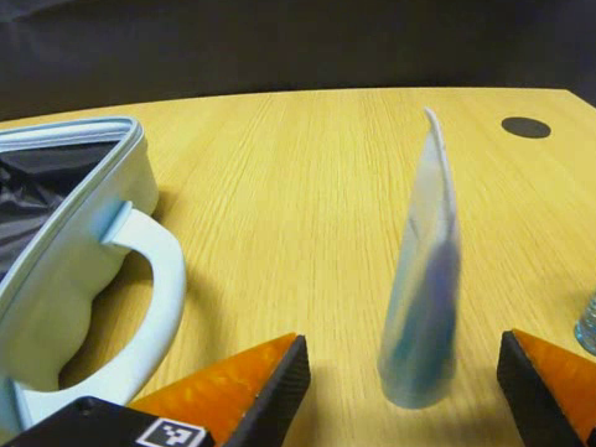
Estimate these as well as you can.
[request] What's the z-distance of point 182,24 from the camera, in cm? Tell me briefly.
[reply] I'd estimate 41.5 cm.
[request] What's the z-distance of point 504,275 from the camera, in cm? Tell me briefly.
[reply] I'd estimate 19.6 cm.
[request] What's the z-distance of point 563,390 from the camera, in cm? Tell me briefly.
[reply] I'd estimate 8.6 cm.
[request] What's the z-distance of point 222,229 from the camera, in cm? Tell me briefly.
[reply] I'd estimate 26.7 cm.
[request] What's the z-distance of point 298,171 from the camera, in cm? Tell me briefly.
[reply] I'd estimate 31.5 cm.
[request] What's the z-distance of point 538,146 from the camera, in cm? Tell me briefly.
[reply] I'd estimate 30.6 cm.
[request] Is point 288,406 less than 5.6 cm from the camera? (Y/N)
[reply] N
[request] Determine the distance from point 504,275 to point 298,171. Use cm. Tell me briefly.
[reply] It comes to 18.4 cm.
